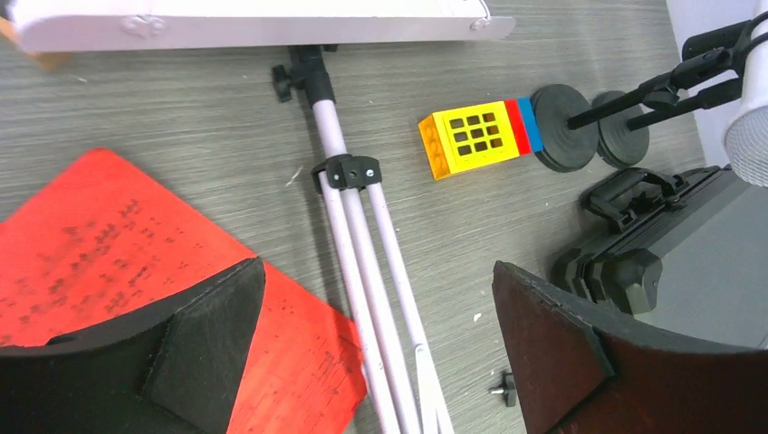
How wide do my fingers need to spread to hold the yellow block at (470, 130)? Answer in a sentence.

The yellow block at (470, 130) measures 0.063 m across.

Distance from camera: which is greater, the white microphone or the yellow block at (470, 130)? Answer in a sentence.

Between the white microphone and the yellow block at (470, 130), the one lying at greater depth is the yellow block.

